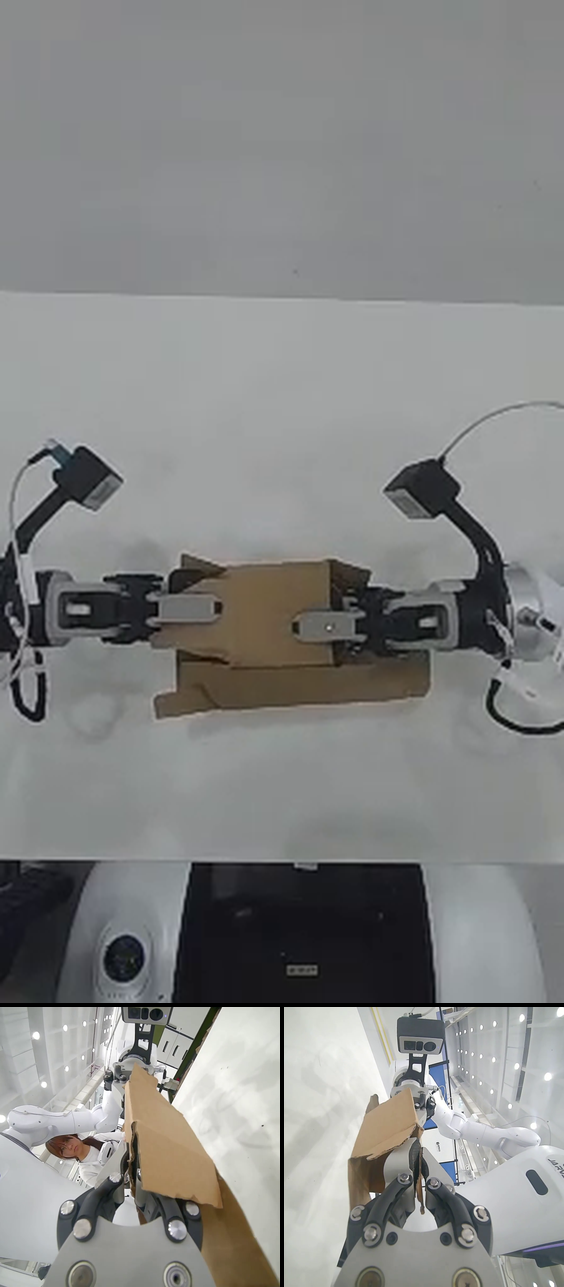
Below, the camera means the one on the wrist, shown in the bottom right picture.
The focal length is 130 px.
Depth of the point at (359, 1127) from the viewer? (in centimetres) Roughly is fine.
38
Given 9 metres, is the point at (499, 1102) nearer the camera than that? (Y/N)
Y
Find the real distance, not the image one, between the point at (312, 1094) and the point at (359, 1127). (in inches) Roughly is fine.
6
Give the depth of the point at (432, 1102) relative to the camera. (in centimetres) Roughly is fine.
22
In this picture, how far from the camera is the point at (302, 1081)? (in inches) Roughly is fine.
8
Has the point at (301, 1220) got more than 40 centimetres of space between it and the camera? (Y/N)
N
